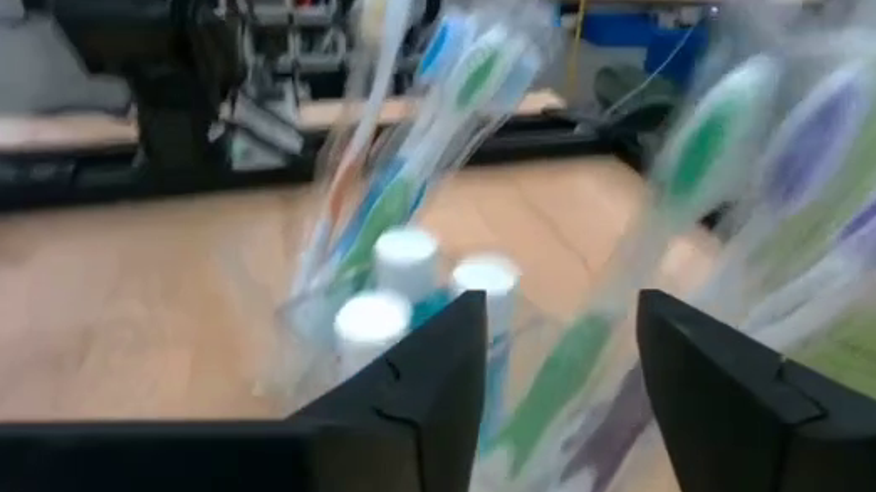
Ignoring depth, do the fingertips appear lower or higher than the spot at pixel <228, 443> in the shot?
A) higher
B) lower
A
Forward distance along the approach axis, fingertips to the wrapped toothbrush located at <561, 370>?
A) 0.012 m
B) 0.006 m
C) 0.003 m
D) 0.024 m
D
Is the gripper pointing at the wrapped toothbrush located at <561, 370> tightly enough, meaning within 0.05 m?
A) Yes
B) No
A
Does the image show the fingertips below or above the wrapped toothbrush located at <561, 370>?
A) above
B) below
A
